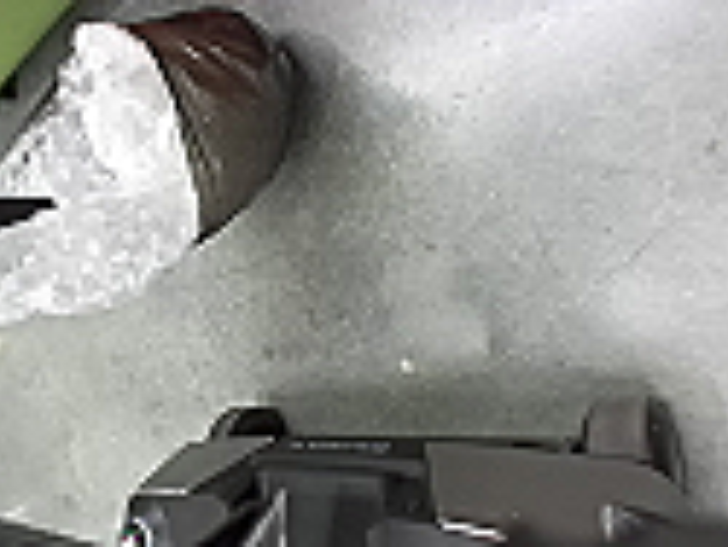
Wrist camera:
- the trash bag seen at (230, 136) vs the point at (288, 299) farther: The point at (288, 299).
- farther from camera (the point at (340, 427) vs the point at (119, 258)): The point at (340, 427).
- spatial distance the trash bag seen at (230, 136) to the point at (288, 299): 323 millimeters.
